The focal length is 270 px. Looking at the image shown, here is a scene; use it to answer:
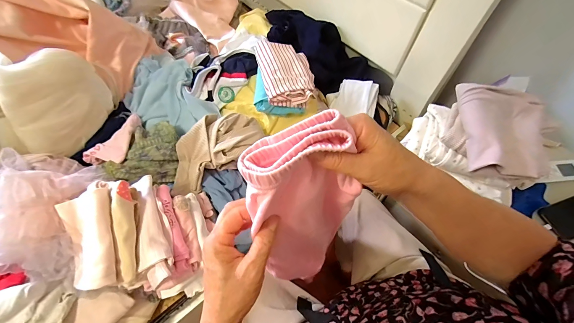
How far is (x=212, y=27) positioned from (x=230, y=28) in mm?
63

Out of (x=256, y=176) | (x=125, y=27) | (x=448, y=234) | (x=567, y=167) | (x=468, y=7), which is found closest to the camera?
(x=256, y=176)

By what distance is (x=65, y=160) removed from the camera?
2.026 feet

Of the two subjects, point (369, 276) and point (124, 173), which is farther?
point (124, 173)

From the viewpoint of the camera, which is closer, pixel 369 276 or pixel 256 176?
pixel 256 176

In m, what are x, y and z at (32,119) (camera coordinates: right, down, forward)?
(-0.559, -0.093, 0.584)

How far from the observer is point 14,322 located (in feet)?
1.616

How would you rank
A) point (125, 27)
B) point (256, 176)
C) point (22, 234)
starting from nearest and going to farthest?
point (256, 176)
point (22, 234)
point (125, 27)

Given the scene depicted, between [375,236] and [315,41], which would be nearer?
[375,236]

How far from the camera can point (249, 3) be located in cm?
115.8

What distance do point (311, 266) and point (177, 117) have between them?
57.5cm

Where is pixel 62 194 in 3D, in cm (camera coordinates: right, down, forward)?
(-44.4, 6.6, 52.5)

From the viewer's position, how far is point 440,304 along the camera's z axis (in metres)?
0.284

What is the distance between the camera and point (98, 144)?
0.657 m

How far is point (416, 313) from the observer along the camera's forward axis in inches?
11.23

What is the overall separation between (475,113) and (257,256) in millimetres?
506

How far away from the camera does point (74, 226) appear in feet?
1.744

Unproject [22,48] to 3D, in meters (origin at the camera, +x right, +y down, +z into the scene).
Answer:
(-0.639, -0.273, 0.641)

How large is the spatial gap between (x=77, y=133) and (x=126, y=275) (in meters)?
0.393

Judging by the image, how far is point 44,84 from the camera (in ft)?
1.911

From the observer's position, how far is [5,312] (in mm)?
478

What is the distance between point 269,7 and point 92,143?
2.936 feet

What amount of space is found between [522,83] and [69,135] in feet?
3.873
